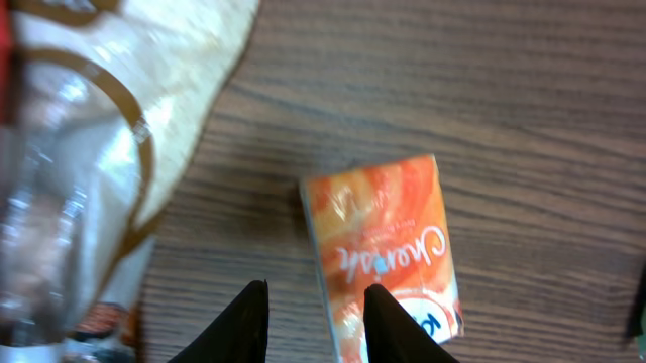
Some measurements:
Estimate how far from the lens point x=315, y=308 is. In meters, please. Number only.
0.143
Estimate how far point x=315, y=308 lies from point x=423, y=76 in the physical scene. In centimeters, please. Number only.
11.4
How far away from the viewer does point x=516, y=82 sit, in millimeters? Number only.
152
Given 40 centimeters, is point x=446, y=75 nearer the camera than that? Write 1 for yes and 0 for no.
1
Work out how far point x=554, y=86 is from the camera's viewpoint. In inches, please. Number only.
6.1
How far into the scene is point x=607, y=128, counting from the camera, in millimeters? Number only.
158
